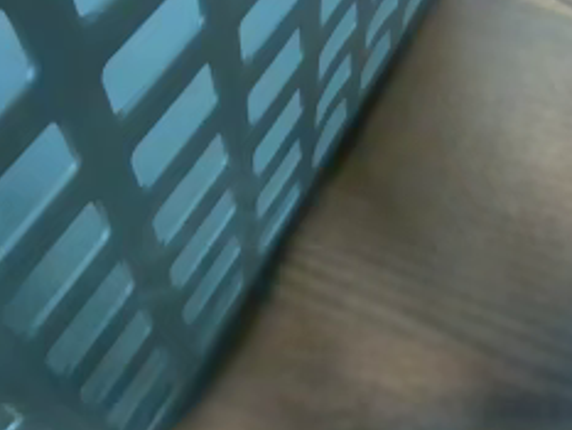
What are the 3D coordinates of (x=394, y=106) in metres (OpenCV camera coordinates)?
(0.046, -0.046, 0.336)

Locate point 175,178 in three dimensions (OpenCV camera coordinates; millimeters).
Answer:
(-24, -8, 190)

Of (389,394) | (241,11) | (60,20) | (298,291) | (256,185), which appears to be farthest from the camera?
(298,291)

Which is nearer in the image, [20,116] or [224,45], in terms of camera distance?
[20,116]

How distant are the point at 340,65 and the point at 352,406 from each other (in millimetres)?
115

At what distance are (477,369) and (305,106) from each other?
107 mm

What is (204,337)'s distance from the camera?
257 mm

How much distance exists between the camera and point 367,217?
0.308 m

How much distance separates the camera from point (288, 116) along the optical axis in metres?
0.244

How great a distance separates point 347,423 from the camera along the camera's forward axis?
0.877ft

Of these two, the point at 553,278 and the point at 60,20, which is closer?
the point at 60,20

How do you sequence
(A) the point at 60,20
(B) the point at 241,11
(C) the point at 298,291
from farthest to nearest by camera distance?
(C) the point at 298,291 → (B) the point at 241,11 → (A) the point at 60,20

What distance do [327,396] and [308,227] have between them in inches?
2.67

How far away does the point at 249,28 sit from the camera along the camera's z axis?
191mm

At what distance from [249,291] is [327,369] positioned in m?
0.039

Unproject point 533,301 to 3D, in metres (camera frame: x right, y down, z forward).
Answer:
(0.091, 0.032, 0.282)

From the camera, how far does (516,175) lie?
31.1cm

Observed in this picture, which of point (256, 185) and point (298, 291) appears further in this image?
point (298, 291)

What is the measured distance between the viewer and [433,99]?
0.337 meters

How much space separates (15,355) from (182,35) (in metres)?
0.073

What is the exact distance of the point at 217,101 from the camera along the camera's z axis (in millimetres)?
193

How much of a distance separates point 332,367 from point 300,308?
0.026 meters

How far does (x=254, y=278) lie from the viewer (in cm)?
28.5
